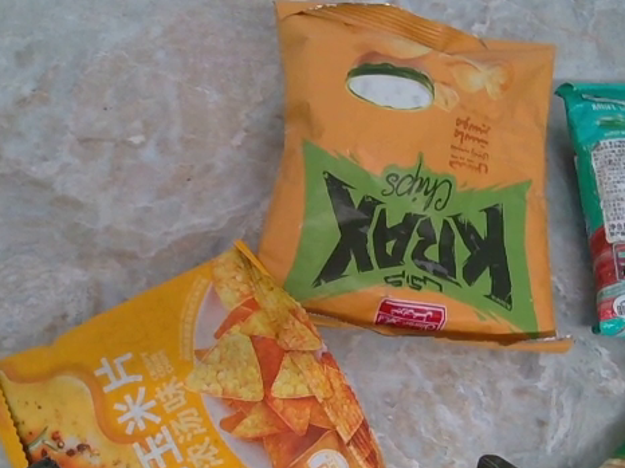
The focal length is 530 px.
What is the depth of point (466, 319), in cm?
25.0
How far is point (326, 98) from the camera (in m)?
0.240
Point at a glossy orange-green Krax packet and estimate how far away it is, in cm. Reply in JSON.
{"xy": [411, 209], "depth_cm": 25.0}
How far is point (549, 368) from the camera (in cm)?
26.6
